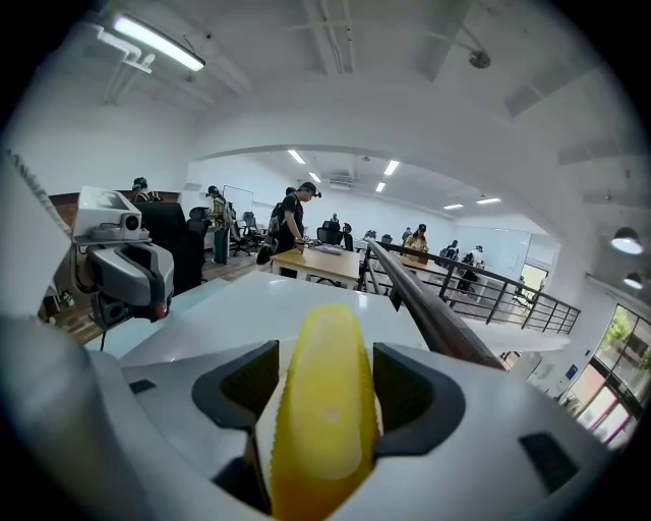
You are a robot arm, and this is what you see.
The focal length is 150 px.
Q1. The spot at pixel (x=279, y=139) — depth, in meters? Leave out the unit.
A1. 1.75

Q2. If I'm looking through this camera, how far away is the spot at pixel (x=308, y=122), in meters? Leave out the unit.
A2. 1.61

Q3. For the log: distance between the spot at pixel (x=308, y=122) and the spot at pixel (x=278, y=296), in meters? Leave out the unit.
A3. 2.41

Q4. Quick one: depth of the spot at pixel (x=268, y=213), in meters? Leave out the unit.
A4. 5.10

